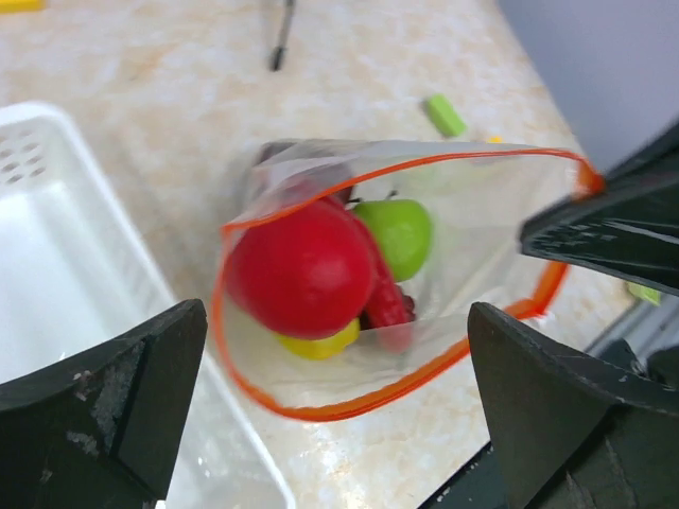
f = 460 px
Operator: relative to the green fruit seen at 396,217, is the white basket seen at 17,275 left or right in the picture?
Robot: left
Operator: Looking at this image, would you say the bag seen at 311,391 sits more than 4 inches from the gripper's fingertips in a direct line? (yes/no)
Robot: Yes.
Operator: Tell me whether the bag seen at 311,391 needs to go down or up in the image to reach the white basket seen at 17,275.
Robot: up
